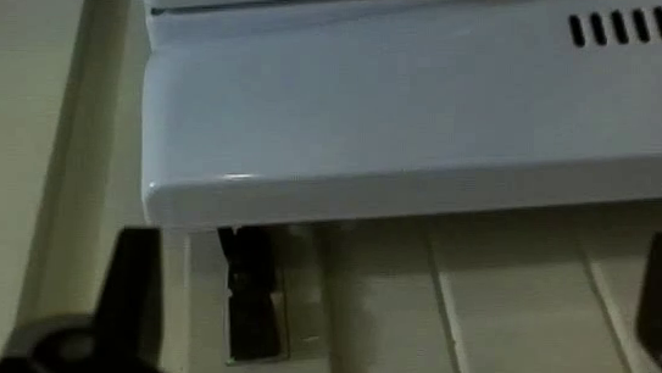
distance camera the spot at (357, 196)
0.452 m.
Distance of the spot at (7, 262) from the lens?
0.502 m.
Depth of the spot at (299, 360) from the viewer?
0.470 m.
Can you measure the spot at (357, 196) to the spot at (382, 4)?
0.111 m.
